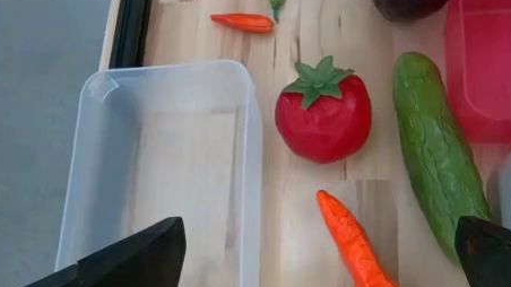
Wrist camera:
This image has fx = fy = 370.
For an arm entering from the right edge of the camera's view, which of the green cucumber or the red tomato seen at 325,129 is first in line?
the green cucumber
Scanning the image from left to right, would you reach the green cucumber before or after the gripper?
after
